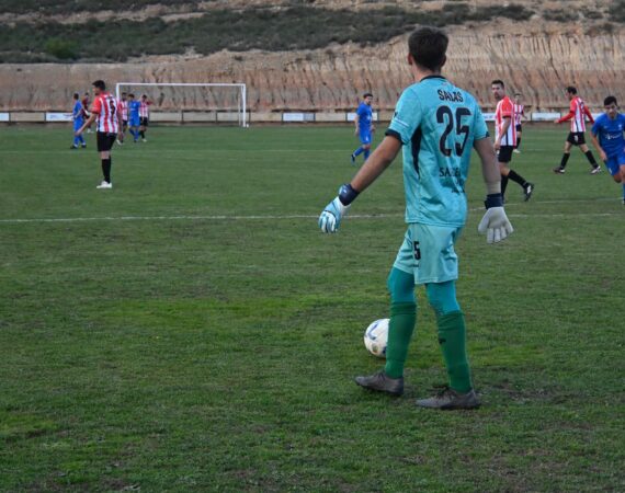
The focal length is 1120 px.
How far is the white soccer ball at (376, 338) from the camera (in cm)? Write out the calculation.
Endpoints: (380, 318), (377, 357)
True span ≈ 26.0 cm
Apparent span = √((380 − 377)² + (357 − 318)²) = 39 px
Depth = focal length × true span / apparent span = 1120 × 26.0 / 39 = 746.7 cm
